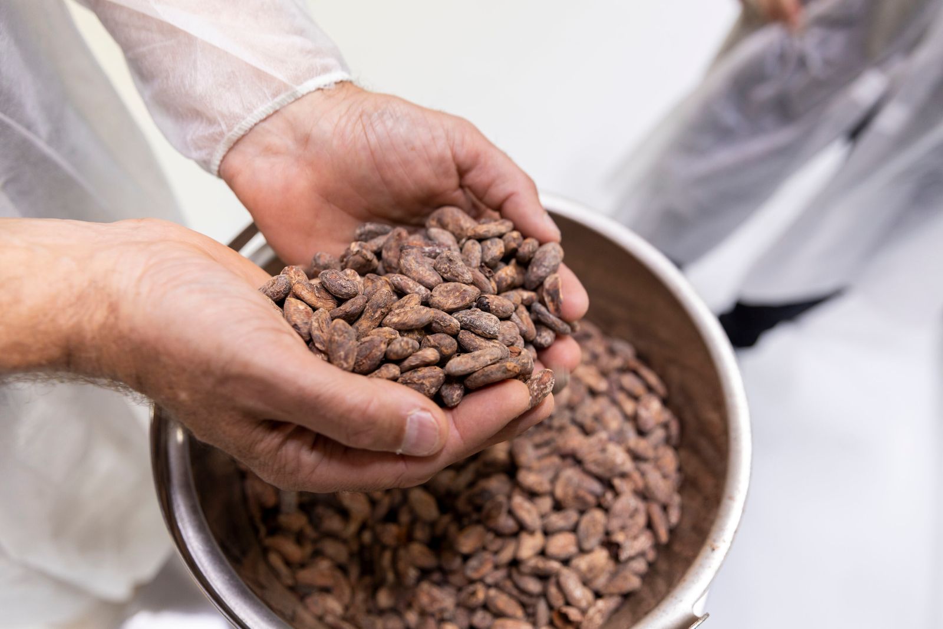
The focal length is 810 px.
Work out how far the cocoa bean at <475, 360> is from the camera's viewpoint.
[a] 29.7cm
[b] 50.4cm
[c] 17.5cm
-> [a] 29.7cm
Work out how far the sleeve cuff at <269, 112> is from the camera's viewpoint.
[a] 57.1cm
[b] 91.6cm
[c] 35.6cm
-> [c] 35.6cm
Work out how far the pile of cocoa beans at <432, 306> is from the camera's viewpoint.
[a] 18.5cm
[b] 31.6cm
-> [b] 31.6cm
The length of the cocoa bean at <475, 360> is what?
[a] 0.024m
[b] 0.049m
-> [a] 0.024m
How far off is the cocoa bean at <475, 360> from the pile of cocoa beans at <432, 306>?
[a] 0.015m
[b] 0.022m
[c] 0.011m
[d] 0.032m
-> [d] 0.032m
